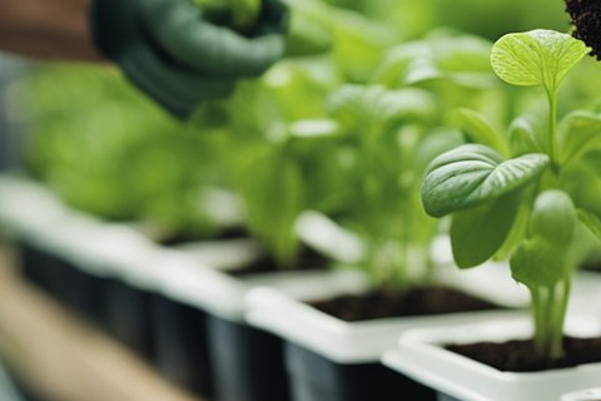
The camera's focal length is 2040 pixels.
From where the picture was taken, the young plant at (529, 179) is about 76.3 centimetres away.
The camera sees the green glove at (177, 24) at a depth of 101.8 centimetres.
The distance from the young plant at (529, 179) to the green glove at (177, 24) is 32.1 centimetres.
